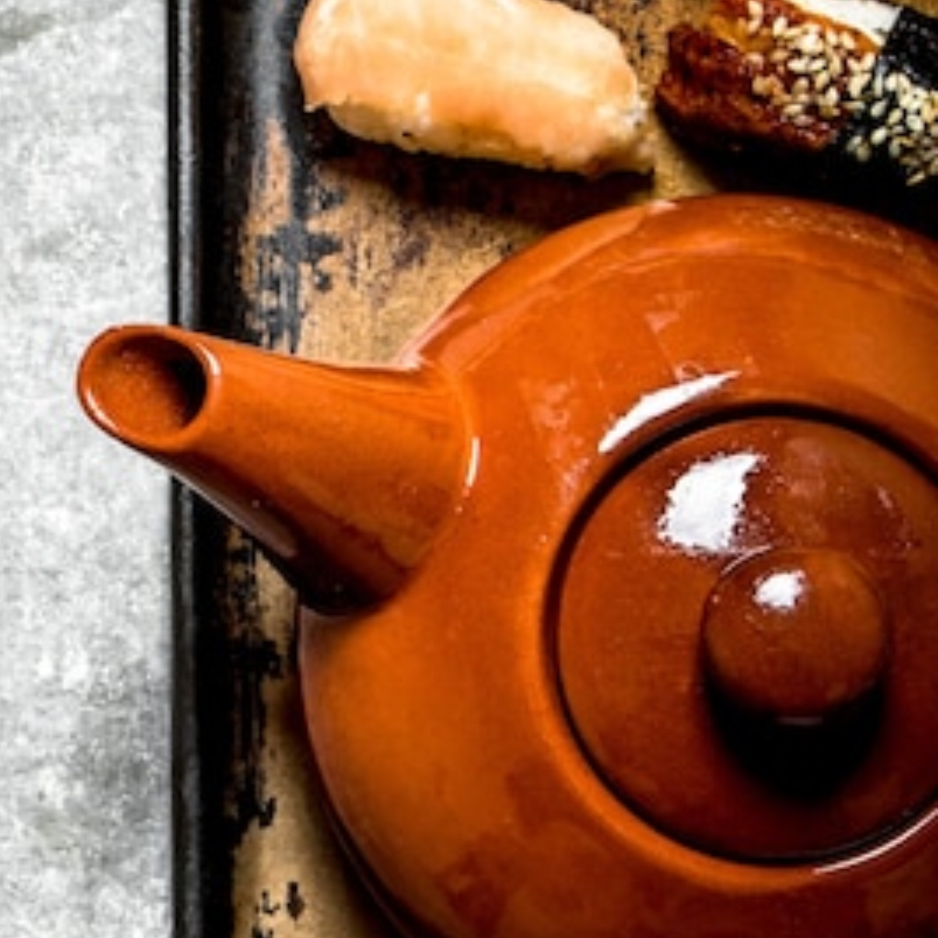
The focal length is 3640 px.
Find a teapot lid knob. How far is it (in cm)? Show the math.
Pixel: (796, 635)
Endpoints: (701, 638), (890, 631)
Span in the image = √((890 − 701)² + (638 − 631)²) = 189 px
Physical span ≈ 2.7 cm
Depth = focal length × physical span ÷ span in the image = 3640 × 2.7 ÷ 189 = 52.0 cm
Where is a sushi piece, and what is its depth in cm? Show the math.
Pixel: (467, 68)
Endpoints: (302, 22), (652, 127)
Span in the image = √((652 − 302)² + (127 − 22)²) = 365 px
Physical span ≈ 6.5 cm
Depth = focal length × physical span ÷ span in the image = 3640 × 6.5 ÷ 365 = 64.8 cm
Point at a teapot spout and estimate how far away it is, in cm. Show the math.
Pixel: (292, 449)
Endpoints: (85, 358), (442, 519)
Span in the image = √((442 − 85)² + (519 − 358)²) = 392 px
Physical span ≈ 5.9 cm
Depth = focal length × physical span ÷ span in the image = 3640 × 5.9 ÷ 392 = 54.8 cm
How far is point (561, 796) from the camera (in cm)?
56.9
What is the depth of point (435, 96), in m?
0.648
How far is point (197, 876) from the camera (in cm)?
65.7
